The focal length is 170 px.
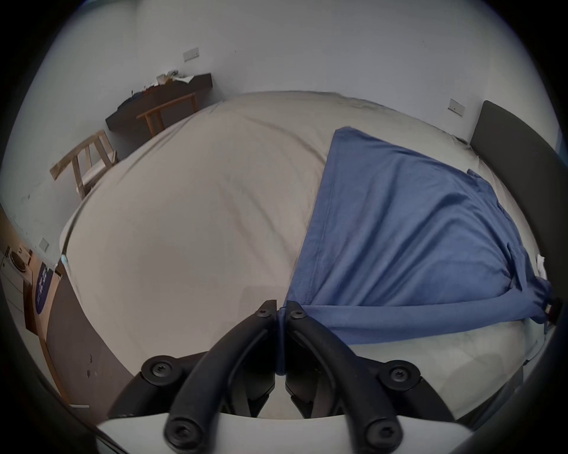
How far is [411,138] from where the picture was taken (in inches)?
17.60

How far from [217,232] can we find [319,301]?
0.139 meters

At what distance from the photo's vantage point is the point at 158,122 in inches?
34.96

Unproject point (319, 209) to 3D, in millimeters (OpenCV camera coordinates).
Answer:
(46, -24, 212)

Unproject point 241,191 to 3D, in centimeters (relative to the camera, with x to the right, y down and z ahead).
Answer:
(-6.4, -5.5, 24.2)

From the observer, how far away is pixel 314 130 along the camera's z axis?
0.400 meters

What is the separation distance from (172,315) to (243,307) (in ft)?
0.256

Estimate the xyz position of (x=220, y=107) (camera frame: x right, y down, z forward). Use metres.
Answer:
(-0.339, -0.641, 0.702)

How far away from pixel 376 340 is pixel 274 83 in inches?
58.32

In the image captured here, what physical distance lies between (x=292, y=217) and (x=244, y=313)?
0.405 feet

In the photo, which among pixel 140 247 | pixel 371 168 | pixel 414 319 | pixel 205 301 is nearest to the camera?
pixel 414 319

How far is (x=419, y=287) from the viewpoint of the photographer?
0.448 ft

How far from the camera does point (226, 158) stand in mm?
307

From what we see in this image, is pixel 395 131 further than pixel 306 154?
Yes

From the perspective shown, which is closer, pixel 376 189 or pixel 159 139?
pixel 376 189

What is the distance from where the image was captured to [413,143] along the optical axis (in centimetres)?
41.9

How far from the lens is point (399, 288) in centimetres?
14.0

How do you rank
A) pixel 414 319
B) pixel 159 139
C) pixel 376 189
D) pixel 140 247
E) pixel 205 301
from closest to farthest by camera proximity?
pixel 414 319 < pixel 205 301 < pixel 140 247 < pixel 376 189 < pixel 159 139

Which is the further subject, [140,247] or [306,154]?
[306,154]

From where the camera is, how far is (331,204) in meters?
0.218

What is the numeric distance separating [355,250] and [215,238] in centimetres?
15.9

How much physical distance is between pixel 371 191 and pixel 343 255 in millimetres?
131

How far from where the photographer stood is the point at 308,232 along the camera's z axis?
0.190m
